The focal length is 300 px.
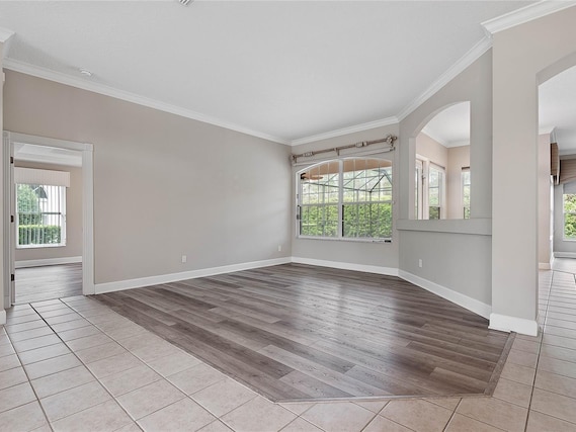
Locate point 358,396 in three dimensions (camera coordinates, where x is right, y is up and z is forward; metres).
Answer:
(0.42, -1.08, 1.79)

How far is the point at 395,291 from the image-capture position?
4.31 metres

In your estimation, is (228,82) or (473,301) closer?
(473,301)

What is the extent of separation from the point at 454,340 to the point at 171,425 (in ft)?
7.62

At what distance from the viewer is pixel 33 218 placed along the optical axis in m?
7.17

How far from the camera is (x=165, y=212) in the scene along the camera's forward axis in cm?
485

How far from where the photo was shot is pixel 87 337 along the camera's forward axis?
8.68ft

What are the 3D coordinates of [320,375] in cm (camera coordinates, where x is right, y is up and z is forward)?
(22, -109, 202)

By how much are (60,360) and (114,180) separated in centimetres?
276

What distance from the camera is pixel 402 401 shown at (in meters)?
1.74

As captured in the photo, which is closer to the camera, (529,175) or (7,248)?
(529,175)

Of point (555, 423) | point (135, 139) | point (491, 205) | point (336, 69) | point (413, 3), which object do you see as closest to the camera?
point (555, 423)

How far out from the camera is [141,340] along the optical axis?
258cm

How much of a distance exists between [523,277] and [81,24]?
477 centimetres

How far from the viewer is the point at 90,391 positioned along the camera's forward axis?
182 centimetres

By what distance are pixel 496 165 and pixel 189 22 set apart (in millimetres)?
3212

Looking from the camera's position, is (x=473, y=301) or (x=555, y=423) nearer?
(x=555, y=423)

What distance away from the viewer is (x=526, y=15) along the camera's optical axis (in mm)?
2666

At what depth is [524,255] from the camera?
2.72 metres

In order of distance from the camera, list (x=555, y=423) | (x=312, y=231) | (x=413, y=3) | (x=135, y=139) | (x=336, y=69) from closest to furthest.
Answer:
1. (x=555, y=423)
2. (x=413, y=3)
3. (x=336, y=69)
4. (x=135, y=139)
5. (x=312, y=231)

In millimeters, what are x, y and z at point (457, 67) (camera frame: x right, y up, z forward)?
(2025, 1786, 3580)

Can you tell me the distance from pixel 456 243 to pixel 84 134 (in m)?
5.15

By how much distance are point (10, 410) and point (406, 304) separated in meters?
3.66
